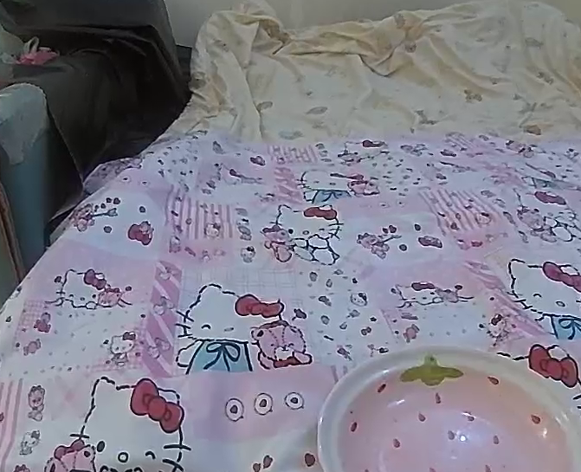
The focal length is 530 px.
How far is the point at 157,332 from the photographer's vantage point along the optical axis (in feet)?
1.429

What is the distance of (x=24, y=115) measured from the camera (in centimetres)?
56.1

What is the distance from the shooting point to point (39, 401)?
36.0 centimetres

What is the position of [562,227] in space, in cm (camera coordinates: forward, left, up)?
(62.7, -34.8, 2.1)

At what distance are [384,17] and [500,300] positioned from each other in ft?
4.535

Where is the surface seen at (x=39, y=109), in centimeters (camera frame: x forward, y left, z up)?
(61.1, 31.6, 16.9)

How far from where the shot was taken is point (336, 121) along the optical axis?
3.683 ft

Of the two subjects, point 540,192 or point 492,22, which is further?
point 492,22

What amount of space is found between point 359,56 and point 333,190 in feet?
2.779

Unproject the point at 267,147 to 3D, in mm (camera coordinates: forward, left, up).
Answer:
(961, 43, 161)

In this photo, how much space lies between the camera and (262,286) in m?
0.534

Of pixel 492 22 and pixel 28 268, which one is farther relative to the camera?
pixel 492 22

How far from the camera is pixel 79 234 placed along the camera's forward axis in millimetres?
518

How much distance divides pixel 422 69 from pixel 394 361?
1.187m

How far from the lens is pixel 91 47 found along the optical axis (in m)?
1.108

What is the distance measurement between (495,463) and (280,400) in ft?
0.552

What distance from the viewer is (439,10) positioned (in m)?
1.525

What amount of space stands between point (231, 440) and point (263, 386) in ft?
0.171

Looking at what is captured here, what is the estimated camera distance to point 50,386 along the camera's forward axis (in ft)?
1.213

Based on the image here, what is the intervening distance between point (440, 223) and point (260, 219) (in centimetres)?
22.1

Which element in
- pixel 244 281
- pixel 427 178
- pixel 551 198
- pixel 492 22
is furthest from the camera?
pixel 492 22

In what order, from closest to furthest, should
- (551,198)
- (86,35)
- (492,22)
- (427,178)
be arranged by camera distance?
(551,198) → (427,178) → (86,35) → (492,22)

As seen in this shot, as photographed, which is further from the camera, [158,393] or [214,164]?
[214,164]
